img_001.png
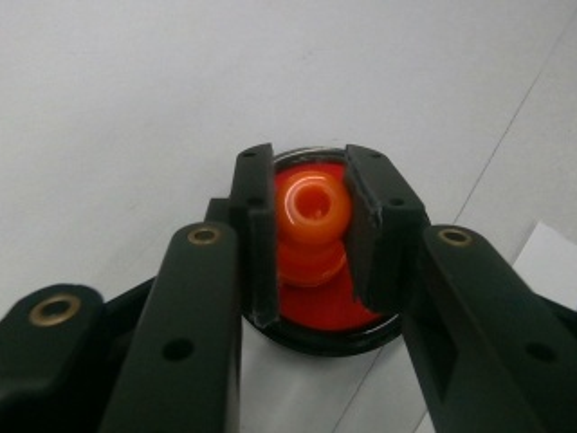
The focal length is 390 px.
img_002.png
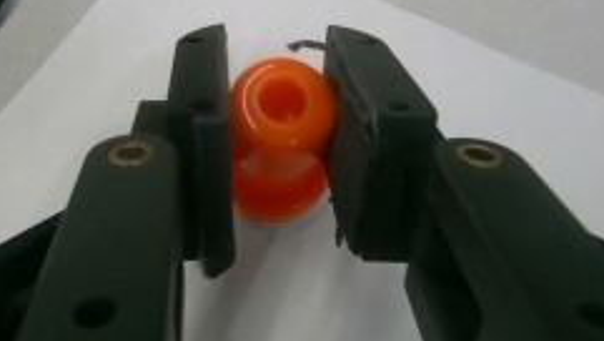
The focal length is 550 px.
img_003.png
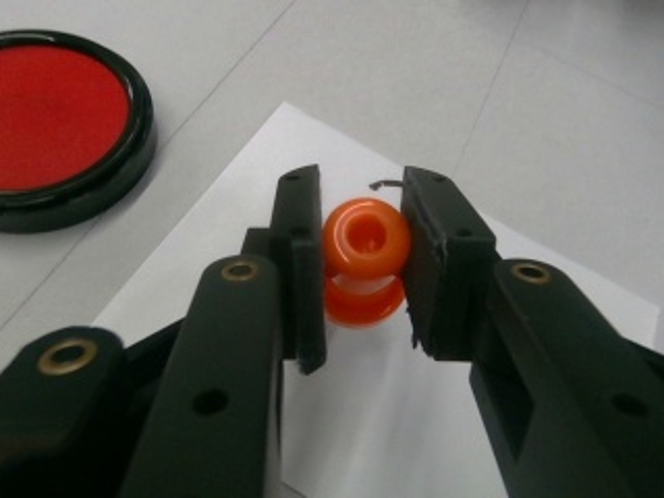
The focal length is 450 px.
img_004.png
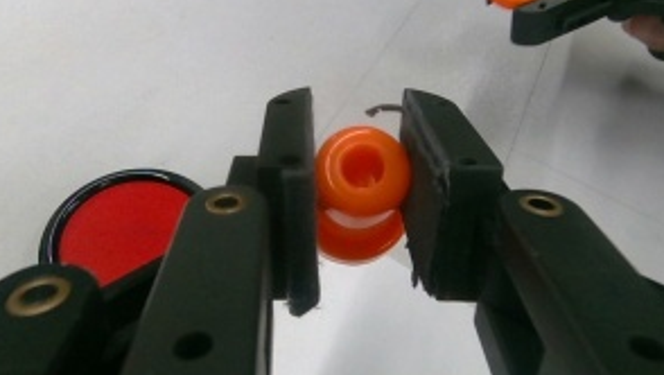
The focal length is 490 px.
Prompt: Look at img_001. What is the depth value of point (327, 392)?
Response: I'd say 0.11 metres.

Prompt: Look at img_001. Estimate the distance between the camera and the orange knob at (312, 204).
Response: 0.10 metres, roughly.

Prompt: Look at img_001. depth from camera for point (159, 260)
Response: 0.13 metres from the camera.

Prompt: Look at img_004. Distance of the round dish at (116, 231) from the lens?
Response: Maybe 0.19 metres.

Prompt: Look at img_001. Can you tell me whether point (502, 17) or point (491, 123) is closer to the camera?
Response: Point (491, 123), I think.

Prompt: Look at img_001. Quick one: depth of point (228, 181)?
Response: Close to 0.14 metres.

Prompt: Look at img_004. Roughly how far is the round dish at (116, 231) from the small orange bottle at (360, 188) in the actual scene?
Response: Close to 0.13 metres.

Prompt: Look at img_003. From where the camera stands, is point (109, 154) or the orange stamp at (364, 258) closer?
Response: It looks like the orange stamp at (364, 258) is nearer.

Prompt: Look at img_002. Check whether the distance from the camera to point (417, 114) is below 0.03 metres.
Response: no

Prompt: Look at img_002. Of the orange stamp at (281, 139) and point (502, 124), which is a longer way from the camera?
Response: Point (502, 124), by depth.

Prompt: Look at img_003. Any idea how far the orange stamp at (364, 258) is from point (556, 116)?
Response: About 0.14 metres.

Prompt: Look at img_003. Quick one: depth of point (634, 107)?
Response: Around 0.20 metres.

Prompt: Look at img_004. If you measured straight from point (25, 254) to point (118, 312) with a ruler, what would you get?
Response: The distance is about 0.15 metres.

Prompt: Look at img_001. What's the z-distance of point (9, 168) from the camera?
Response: Depth: 0.14 metres.

